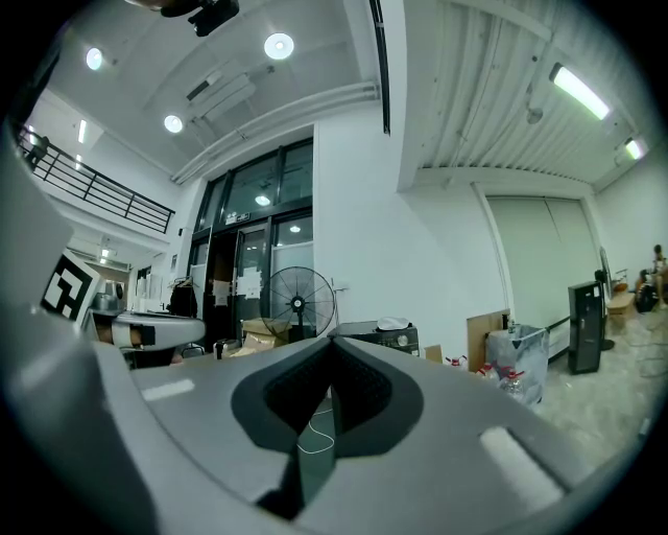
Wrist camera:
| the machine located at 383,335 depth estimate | 0.90 m |
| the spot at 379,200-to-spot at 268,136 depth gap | 0.99 m |
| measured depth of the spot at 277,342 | 1.69 m |
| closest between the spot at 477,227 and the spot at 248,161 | the spot at 477,227 |
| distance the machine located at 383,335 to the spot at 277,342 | 1.34 m |
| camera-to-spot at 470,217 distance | 1.57 m |
